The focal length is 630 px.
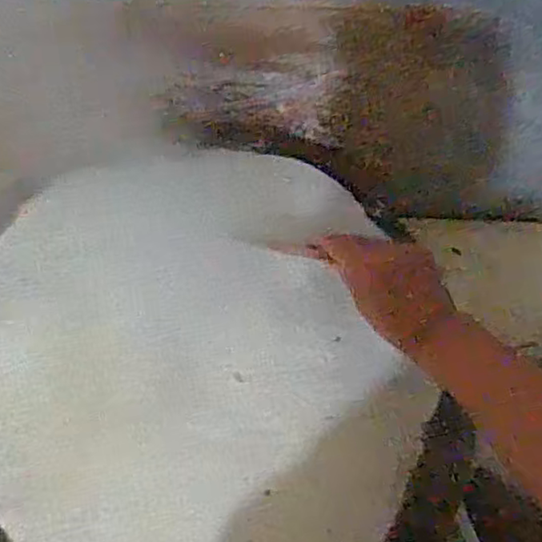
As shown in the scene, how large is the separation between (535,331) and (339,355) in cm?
44.5

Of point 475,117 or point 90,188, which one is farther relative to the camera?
point 475,117

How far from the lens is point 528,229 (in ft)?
2.945

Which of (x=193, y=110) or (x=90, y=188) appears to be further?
(x=193, y=110)

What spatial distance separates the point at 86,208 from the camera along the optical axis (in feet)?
2.108

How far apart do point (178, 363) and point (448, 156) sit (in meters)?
0.494

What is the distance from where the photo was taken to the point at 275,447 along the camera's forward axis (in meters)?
0.547

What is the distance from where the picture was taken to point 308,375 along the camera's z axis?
580 mm

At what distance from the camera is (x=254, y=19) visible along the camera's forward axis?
70.5 cm

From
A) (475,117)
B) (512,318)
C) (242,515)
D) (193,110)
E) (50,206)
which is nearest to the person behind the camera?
(242,515)

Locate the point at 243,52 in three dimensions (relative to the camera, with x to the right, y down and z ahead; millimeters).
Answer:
(-32, -252, 727)

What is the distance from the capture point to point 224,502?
1.720 ft

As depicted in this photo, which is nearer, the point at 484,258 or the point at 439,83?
the point at 439,83

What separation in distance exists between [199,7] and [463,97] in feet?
1.142

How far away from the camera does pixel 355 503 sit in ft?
1.760

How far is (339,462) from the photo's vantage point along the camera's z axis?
54.8cm

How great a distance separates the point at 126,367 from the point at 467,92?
537 mm

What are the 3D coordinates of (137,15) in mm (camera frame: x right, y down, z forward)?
(-146, -278, 681)

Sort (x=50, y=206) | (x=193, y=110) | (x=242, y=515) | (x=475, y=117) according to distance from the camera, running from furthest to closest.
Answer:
(x=475, y=117) > (x=193, y=110) > (x=50, y=206) > (x=242, y=515)

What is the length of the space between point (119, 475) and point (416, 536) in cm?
25.2

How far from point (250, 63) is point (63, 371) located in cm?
40.9

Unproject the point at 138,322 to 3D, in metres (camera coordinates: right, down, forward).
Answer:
(-0.126, 0.049, 0.595)

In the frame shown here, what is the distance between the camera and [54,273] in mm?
605
